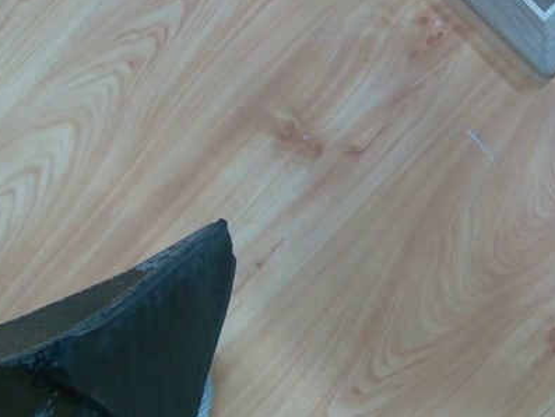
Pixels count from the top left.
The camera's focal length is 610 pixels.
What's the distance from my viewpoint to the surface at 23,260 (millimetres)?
357 millimetres

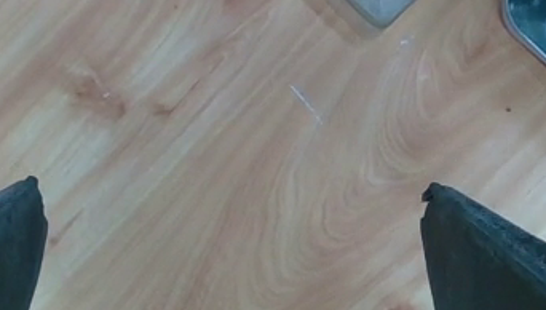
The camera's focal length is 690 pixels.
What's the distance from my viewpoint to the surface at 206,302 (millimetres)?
312 millimetres

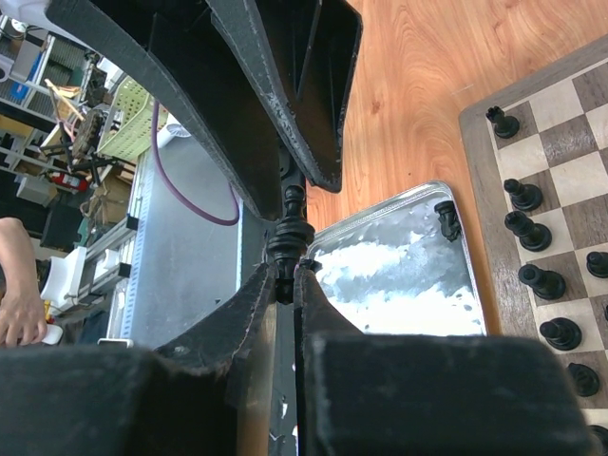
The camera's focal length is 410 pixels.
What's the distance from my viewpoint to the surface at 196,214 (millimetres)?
711 millimetres

